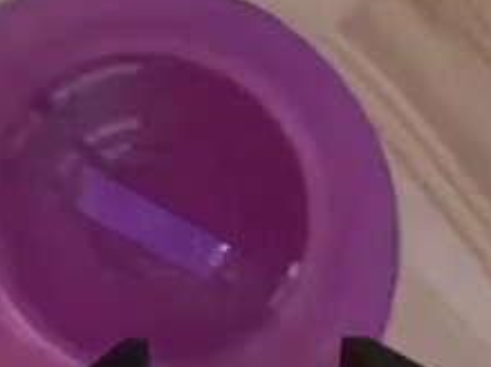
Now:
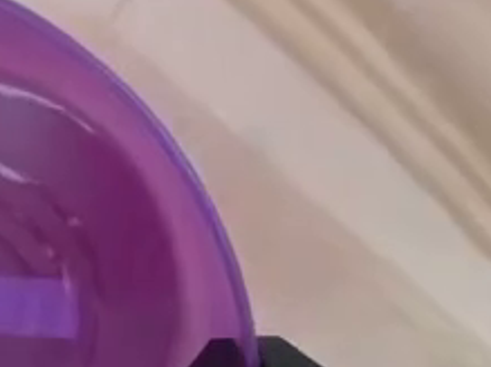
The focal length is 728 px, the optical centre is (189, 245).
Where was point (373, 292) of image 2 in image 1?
[413, 298]
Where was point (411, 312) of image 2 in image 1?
[437, 315]
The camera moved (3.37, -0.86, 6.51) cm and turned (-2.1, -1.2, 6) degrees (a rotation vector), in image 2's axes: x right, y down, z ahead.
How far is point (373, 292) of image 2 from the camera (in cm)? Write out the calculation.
Same point in image 1: (413, 298)
Lens distortion: small
With the camera's turn undone = (413, 298) rotated by (2.1, 1.2, -6) degrees = (432, 247)
Parallax in x = 432 − 373 = 59 px
Pixels from centre = 432 − 189 = 243 px
Depth = (focal length × move right − pixels from centre × move ahead) / parallax = (728 × 3.37 − 243 × 6.51) / 59 = (2453.36 − 1581.93) / 59 = 871.43 / 59 = 14.8 cm
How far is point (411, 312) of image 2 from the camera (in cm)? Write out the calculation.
Same point in image 1: (437, 315)
Lens distortion: small
With the camera's turn undone = (437, 315) rotated by (2.1, 1.2, -6) degrees = (458, 261)
Parallax in y = 261 − 312 = -51 px
Pixels from centre = 261 − 245 = 16 px
Depth = (focal length × move down − pixels from centre × move ahead) / parallax = (728 × (-0.86) − 16 × 6.51) / (-51) = (-626.08 − 104.16) / (-51) = -730.24 / (-51) = 14.3 cm
